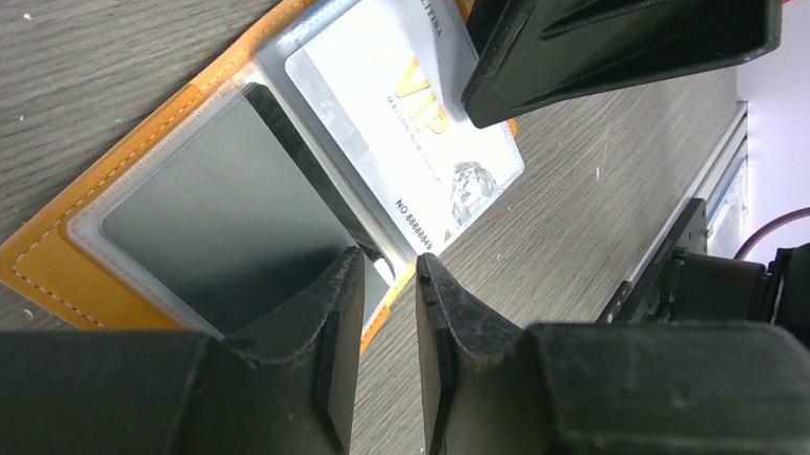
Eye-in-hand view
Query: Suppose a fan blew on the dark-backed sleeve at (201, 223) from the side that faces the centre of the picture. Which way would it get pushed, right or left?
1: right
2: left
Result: 2
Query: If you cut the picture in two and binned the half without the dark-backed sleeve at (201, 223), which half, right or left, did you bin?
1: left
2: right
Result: 2
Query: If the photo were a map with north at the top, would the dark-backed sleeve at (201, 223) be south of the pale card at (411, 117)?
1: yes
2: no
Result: 1
